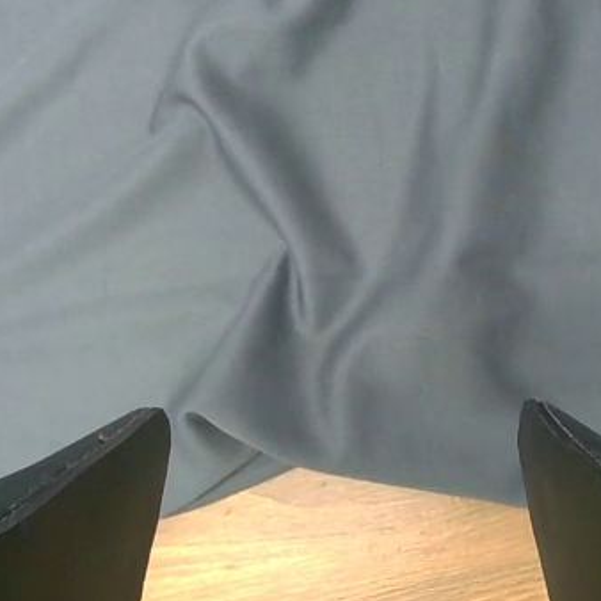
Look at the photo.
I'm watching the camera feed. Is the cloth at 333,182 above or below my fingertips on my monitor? The cloth at 333,182 appears above the fingertips in the picture.
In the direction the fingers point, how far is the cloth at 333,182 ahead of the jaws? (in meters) Roughly 0.126 m ahead of the tips.
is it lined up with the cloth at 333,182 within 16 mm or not no
